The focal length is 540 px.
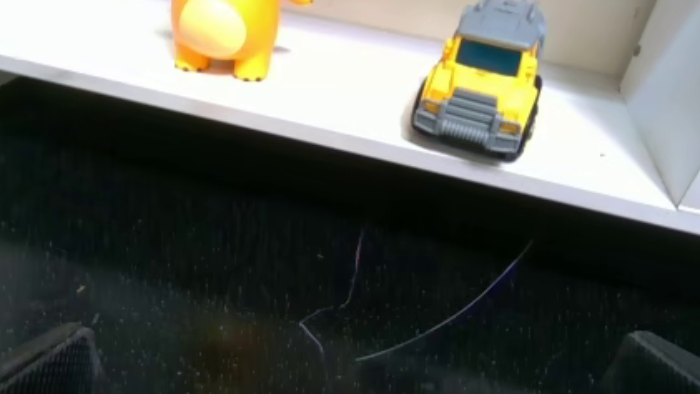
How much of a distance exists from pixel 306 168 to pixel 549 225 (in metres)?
0.190

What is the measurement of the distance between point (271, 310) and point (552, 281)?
0.606 ft

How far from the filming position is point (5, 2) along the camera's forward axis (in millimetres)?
404

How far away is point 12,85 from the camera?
0.478m

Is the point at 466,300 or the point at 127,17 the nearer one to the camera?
the point at 466,300

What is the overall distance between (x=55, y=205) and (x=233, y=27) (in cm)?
17.3

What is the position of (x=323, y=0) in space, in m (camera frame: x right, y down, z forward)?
(-0.023, -0.167, 0.459)

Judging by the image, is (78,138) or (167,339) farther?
(78,138)

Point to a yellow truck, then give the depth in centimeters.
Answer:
[483,73], 28.4 centimeters

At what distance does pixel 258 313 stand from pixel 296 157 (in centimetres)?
17.3

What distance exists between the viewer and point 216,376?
0.264 m

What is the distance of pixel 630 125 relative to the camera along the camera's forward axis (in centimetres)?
35.6

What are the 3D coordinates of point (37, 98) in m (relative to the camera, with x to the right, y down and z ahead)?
(-0.278, -0.087, 0.464)

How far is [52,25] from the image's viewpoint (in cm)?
37.6

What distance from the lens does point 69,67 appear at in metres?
0.325

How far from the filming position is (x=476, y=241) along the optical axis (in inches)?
15.02

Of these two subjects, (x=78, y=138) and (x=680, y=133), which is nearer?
(x=680, y=133)

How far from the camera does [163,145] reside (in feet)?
1.418
